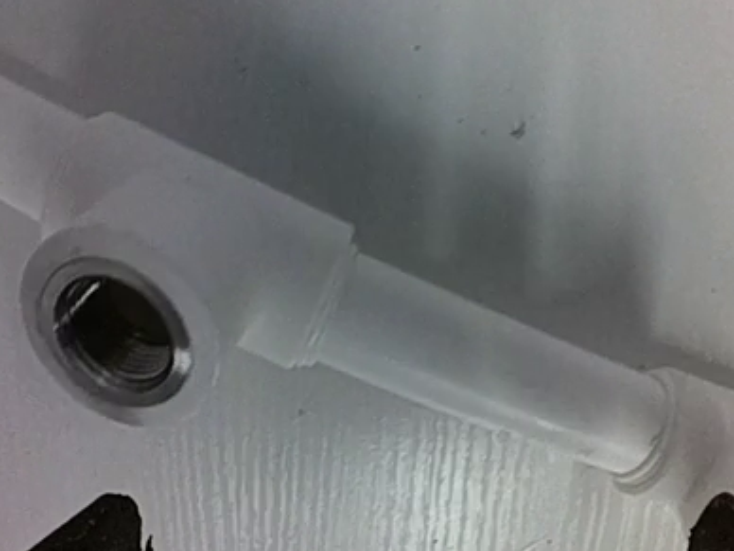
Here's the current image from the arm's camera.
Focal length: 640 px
camera range to point (360,65):
15.3 centimeters
relative depth point (256,400) wrt point (167,402):
5.6 centimeters
point (585,394) compared to point (600,305), nearer:
point (585,394)
point (17,63) z-depth:
15.0 centimeters
est. distance point (256,400) to point (360,65):
8.8 centimeters
camera depth of point (593,472):
16.8 centimeters
range point (585,394) to point (600,305):
3.3 centimeters
